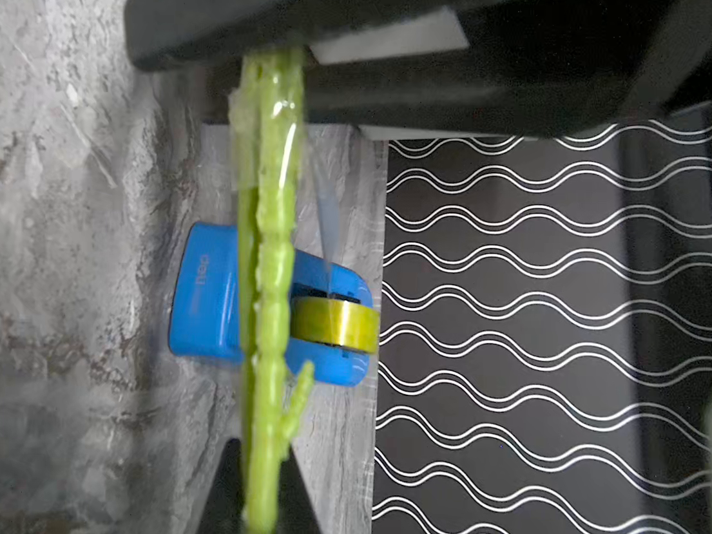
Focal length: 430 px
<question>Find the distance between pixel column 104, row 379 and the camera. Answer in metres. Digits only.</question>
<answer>0.132</answer>
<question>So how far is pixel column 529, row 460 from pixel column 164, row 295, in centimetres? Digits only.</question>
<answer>42.5</answer>
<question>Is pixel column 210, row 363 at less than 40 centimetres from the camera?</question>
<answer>Yes</answer>
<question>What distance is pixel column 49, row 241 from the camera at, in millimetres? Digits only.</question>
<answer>109</answer>
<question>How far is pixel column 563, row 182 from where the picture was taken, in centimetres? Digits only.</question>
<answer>49.0</answer>
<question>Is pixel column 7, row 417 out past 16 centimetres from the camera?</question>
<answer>No</answer>
